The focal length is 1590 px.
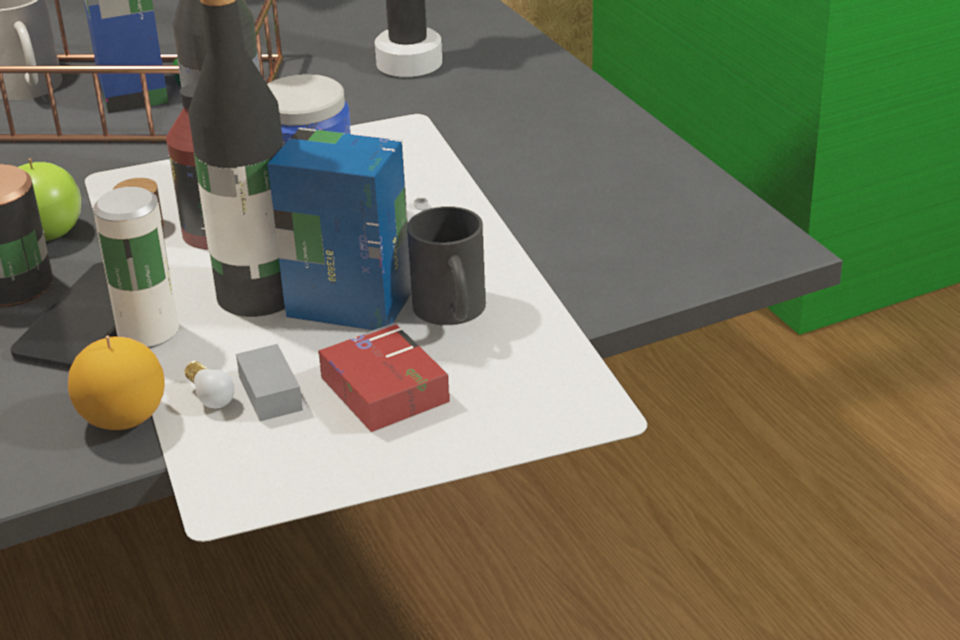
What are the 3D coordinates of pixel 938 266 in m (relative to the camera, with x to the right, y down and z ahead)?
(0.713, -0.083, 2.479)

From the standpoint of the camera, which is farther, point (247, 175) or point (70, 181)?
point (70, 181)

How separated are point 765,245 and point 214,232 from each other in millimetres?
507

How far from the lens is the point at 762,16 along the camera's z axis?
2.27m

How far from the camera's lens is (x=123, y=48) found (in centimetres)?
172.9

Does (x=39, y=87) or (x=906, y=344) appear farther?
(x=906, y=344)

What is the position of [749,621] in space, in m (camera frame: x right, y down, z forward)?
(0.325, 0.364, 1.924)

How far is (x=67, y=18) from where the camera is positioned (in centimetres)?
199.0

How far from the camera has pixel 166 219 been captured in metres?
1.56

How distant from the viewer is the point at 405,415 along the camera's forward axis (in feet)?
4.19

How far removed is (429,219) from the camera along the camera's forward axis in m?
1.40

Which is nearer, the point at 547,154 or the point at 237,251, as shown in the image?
the point at 237,251

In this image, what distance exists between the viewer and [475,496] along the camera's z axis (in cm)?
213.5

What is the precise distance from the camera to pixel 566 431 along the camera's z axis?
126.0cm

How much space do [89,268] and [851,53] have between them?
1.16 m

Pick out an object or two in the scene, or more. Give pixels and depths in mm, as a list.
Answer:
- box (341,228): 1337 mm
- can (136,265): 1327 mm

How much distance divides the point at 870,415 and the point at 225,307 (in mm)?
1149

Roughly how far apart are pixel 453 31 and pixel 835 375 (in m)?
0.81
